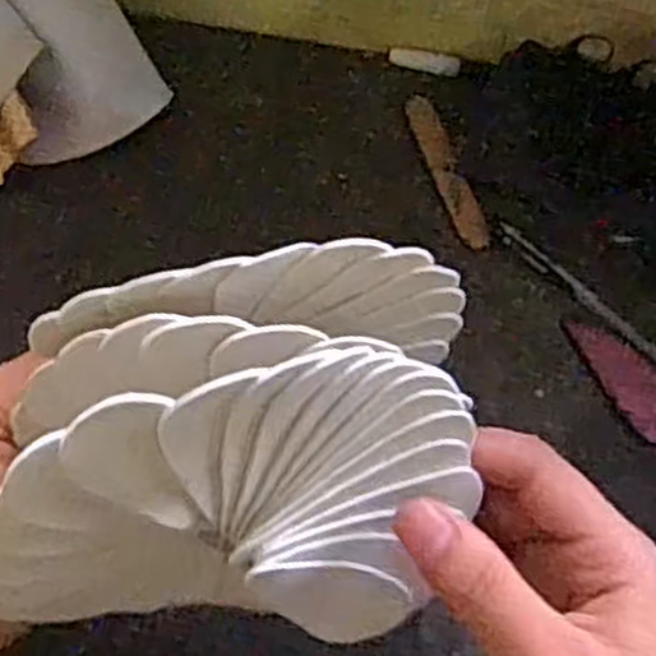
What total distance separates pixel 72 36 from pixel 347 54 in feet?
0.475

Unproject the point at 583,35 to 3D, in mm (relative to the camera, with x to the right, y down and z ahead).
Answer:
(127, -146, 474)

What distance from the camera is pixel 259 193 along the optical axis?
461 mm

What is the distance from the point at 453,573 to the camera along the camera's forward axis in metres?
0.262

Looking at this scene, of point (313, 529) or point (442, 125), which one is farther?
point (442, 125)

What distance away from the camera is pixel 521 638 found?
0.852 ft

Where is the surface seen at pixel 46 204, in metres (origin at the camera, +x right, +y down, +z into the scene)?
(-0.131, -0.057, 0.438)

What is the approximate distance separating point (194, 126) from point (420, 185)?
11.5 cm

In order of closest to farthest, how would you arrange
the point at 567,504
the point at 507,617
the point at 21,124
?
1. the point at 507,617
2. the point at 567,504
3. the point at 21,124

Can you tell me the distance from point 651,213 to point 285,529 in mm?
286

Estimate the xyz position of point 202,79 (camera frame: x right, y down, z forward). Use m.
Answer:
(-0.064, -0.126, 0.476)

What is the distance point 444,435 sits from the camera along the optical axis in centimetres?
27.1

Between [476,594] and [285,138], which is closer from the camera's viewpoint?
[476,594]

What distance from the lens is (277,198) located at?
18.20 inches

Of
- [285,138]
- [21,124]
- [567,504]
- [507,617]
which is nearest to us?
[507,617]

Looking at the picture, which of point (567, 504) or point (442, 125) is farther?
point (442, 125)

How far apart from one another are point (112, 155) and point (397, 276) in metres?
0.233

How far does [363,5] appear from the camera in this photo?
0.475 metres

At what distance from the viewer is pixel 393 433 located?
10.19 inches

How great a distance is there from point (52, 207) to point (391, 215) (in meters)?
0.160

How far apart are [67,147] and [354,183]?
0.140 meters

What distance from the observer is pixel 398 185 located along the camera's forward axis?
47.2 cm

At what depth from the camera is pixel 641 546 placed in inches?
11.30
